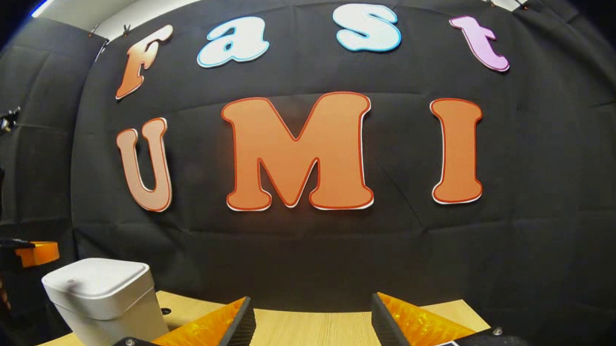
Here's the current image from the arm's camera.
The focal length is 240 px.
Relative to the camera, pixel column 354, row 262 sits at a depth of 56.5 centimetres.
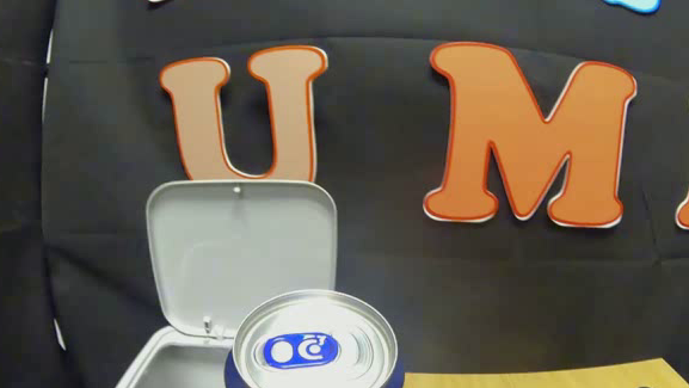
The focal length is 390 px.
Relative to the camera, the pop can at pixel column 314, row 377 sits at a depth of 10.0 centimetres.
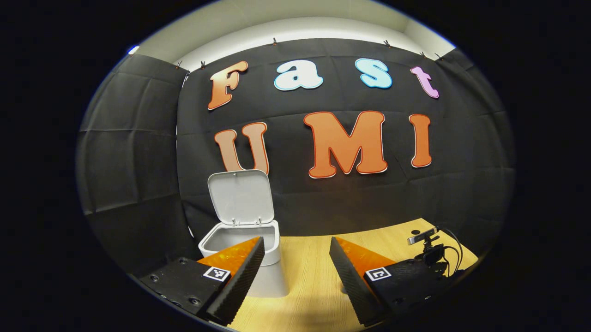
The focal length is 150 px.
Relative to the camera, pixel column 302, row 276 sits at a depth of 45.9 centimetres.
